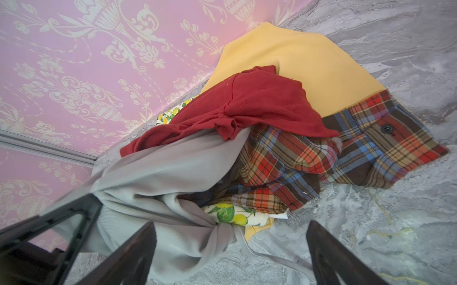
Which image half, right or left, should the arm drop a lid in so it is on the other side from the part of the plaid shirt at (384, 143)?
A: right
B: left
B

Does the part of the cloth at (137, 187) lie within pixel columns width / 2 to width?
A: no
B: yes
A

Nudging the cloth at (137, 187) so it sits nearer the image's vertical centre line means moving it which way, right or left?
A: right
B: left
A

